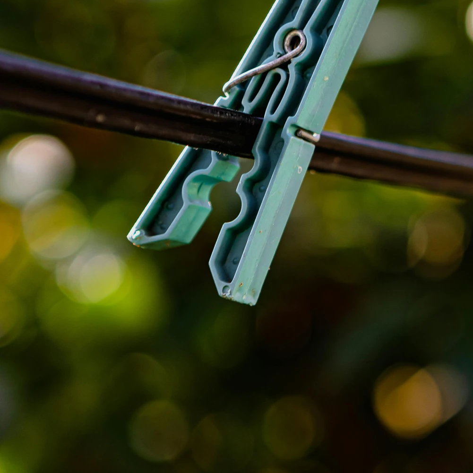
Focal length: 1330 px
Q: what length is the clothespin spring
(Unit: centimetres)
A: 1.7
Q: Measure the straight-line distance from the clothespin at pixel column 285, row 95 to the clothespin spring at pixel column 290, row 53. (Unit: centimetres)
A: 0.8
